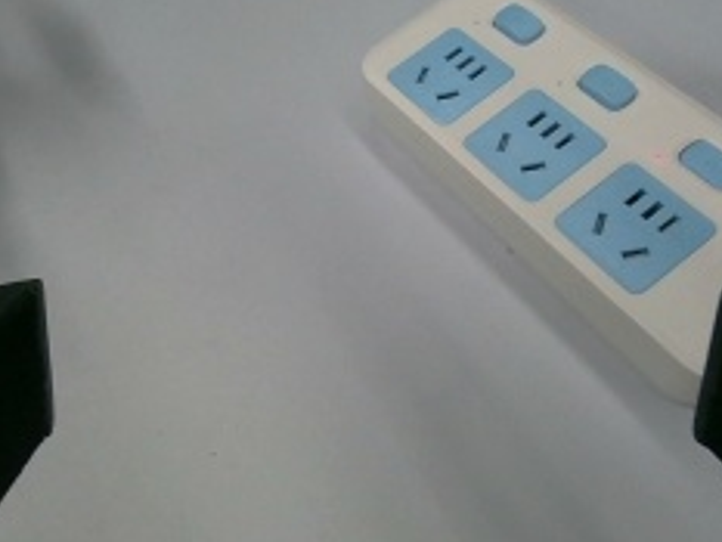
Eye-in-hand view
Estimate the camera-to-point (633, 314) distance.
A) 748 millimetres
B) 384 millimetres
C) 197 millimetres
C
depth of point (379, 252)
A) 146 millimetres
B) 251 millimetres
B
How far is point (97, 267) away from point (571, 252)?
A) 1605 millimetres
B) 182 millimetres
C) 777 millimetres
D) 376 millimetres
B
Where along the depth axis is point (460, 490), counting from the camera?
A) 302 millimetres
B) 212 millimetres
B
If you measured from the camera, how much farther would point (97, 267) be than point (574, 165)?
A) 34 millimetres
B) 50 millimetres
B
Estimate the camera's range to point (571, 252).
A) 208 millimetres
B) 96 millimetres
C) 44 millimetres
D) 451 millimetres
A
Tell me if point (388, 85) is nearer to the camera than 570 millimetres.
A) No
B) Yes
B
